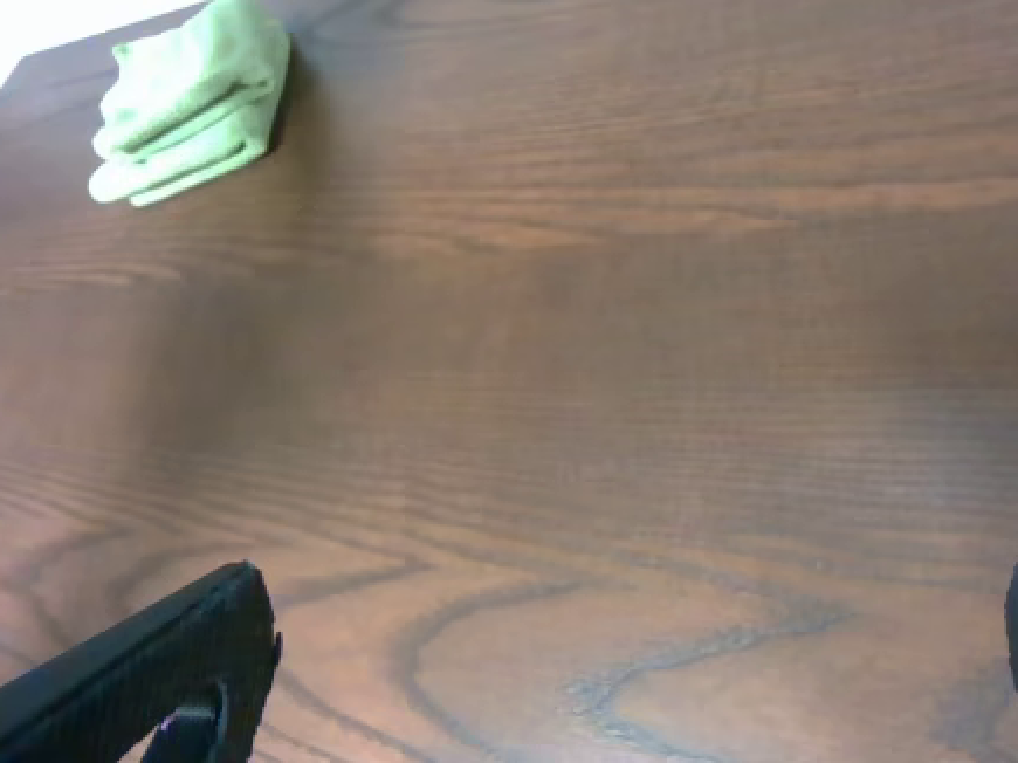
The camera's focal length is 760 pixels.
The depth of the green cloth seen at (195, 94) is 57 centimeters.
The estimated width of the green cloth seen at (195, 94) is 17 centimeters.
